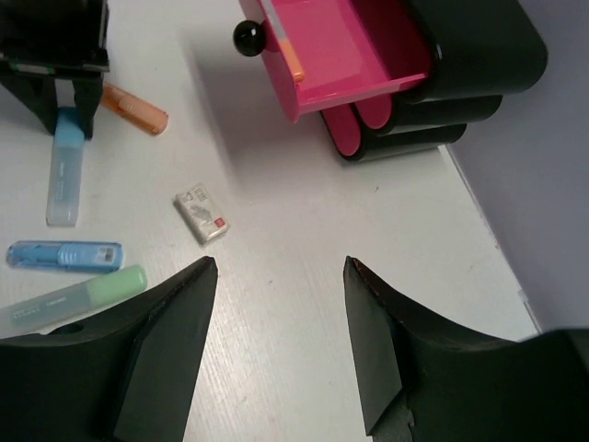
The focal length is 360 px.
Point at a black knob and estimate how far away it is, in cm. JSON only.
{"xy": [248, 34], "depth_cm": 32.1}
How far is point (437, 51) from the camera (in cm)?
32.6
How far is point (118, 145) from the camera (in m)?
0.366
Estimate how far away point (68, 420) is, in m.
0.059
